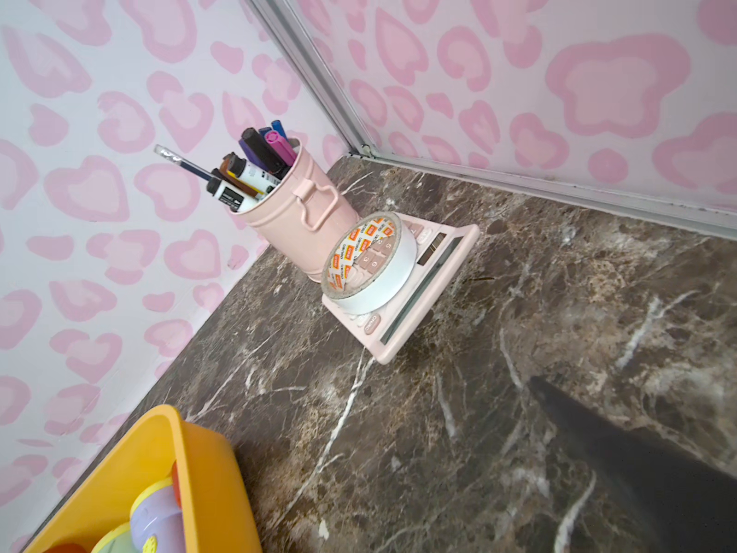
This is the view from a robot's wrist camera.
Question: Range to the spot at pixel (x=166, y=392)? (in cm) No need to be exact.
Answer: 44 cm

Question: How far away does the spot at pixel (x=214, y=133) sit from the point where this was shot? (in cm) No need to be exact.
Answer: 46 cm

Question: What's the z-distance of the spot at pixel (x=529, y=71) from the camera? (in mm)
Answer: 248 mm

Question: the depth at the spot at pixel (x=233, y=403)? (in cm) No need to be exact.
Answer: 35 cm

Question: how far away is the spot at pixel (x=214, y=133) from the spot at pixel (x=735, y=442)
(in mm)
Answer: 572 mm

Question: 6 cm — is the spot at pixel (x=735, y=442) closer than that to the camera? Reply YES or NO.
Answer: NO

